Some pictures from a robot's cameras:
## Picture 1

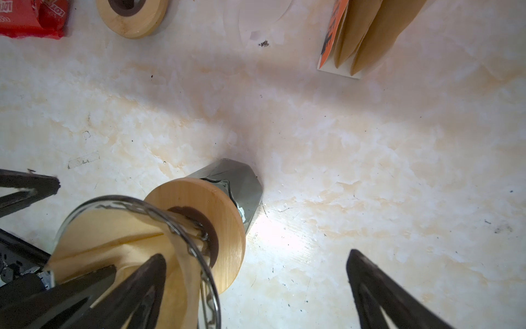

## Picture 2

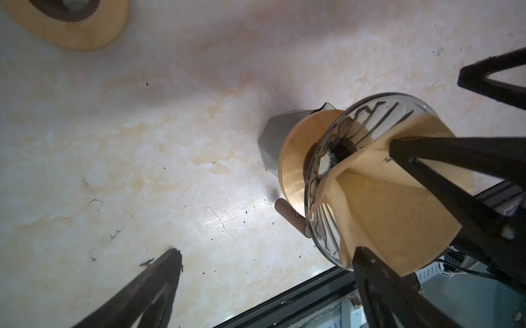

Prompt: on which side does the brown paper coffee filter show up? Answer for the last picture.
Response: right

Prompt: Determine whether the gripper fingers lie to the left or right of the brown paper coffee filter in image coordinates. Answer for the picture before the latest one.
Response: left

